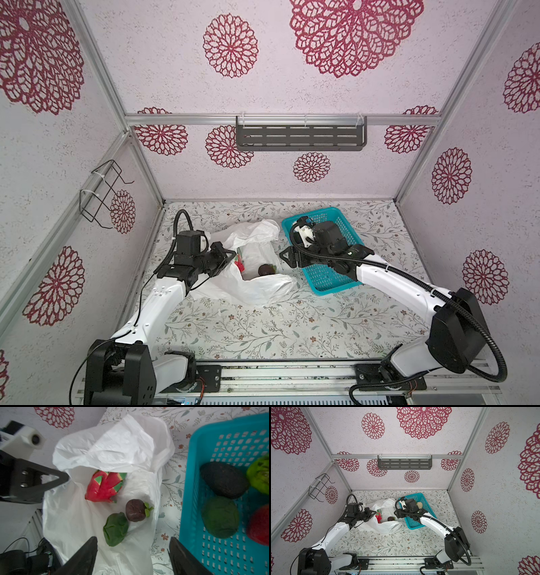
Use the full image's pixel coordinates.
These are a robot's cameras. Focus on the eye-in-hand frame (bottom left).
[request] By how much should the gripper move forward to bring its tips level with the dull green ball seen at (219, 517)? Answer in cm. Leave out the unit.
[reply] 6.4
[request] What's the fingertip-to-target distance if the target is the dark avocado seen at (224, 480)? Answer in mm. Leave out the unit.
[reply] 212
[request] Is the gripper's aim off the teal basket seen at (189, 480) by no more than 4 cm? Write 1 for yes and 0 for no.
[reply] 0
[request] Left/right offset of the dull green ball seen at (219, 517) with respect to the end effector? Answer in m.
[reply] right 0.155
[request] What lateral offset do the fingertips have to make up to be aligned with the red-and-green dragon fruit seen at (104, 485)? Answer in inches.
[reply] left 3.2
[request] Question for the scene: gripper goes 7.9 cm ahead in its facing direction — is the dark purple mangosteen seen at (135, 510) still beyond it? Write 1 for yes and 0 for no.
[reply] 1
